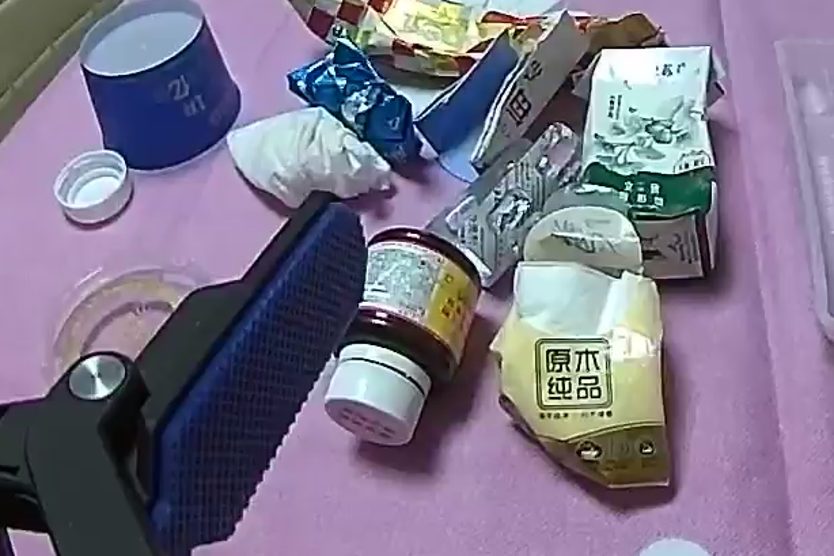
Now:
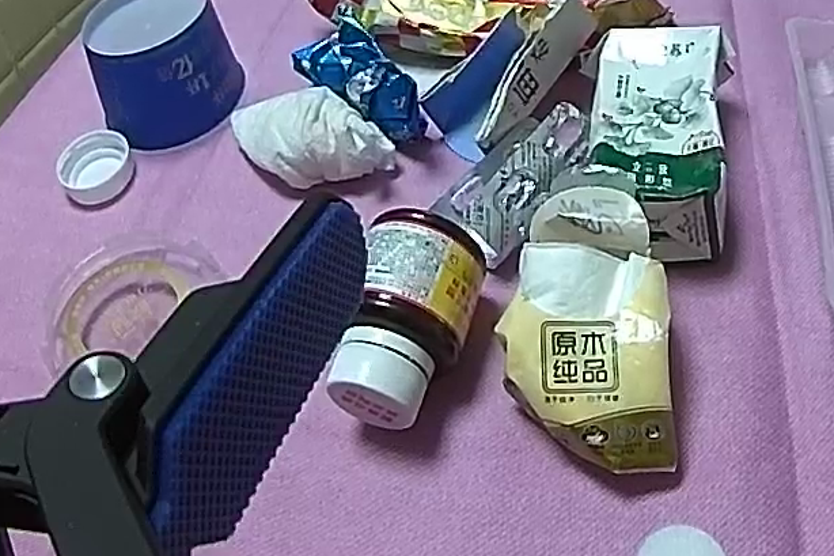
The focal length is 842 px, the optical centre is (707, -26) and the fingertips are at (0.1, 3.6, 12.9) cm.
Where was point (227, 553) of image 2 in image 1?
out of view
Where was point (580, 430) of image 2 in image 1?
[575, 445]
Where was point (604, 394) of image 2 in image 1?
[598, 410]
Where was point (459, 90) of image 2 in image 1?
[453, 110]
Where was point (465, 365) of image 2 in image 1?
[461, 382]
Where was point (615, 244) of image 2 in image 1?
[609, 262]
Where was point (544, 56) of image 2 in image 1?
[536, 77]
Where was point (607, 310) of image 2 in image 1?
[601, 328]
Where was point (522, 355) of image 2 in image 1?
[517, 372]
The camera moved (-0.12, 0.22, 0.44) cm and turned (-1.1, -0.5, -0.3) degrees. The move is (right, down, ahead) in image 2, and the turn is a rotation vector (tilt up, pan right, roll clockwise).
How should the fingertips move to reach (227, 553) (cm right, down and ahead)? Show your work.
In image 1: out of view, so can't triangulate
Estimated depth ≈ 17.8 cm
Right of the camera ≈ -14.6 cm
Down from the camera ≈ 17.6 cm
Offset = (right, down, depth) - fingertips = (-14.6, 17.6, 17.8) - (0.1, 3.6, 12.9) = (-14.7, 14.0, 4.9) cm
Between the fingers? no
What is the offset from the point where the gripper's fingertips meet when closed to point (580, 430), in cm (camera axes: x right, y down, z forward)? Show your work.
In image 1: (575, 445)
Lens distortion: too large to triangulate
Estimated depth ≈ 21.9 cm
Right of the camera ≈ -3.7 cm
Down from the camera ≈ 13.4 cm
Offset = (right, down, depth) - fingertips = (-3.7, 13.4, 21.9) - (0.1, 3.6, 12.9) = (-3.8, 9.8, 9.0) cm
Between the fingers? no
